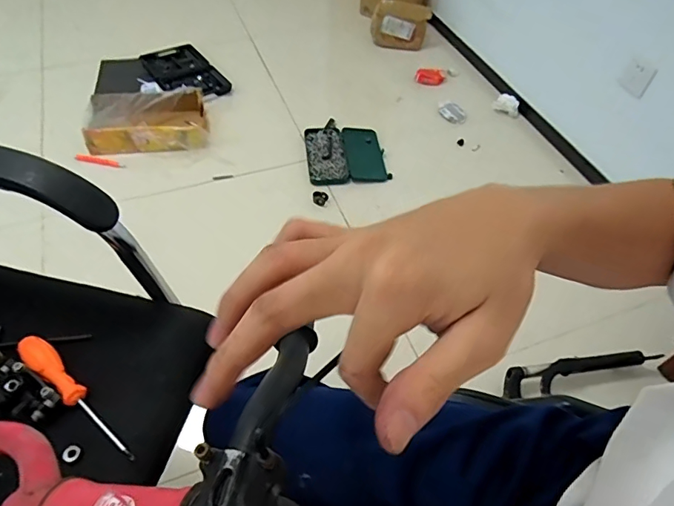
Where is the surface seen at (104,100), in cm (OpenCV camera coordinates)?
(-75.0, -49.1, 150.4)

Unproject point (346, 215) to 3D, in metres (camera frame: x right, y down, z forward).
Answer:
(0.029, -0.112, 1.399)

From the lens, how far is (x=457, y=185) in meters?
1.489

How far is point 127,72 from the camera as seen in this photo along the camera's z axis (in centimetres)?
169.9

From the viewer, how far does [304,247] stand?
21.0cm

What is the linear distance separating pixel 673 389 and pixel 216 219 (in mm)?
1098

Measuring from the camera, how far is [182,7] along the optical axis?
1.963 metres

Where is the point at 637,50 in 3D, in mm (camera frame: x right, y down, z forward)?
(759, -511, 1181)

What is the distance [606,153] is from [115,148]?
1.612 m

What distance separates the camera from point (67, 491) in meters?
0.304

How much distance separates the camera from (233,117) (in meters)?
1.579

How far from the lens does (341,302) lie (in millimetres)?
196

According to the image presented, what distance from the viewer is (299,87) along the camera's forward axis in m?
1.680

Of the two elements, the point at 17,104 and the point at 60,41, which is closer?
the point at 17,104

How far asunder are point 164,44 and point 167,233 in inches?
39.49

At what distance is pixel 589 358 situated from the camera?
1.051 m

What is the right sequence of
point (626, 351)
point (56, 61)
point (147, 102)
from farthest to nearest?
point (56, 61) → point (147, 102) → point (626, 351)

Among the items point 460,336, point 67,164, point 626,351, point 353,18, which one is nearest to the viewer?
point 460,336

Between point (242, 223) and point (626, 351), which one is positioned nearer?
point (626, 351)

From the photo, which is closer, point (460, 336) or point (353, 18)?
point (460, 336)

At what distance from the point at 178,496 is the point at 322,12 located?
2.091 metres

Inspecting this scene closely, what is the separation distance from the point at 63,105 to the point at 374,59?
1.148 m

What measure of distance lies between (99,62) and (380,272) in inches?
76.94
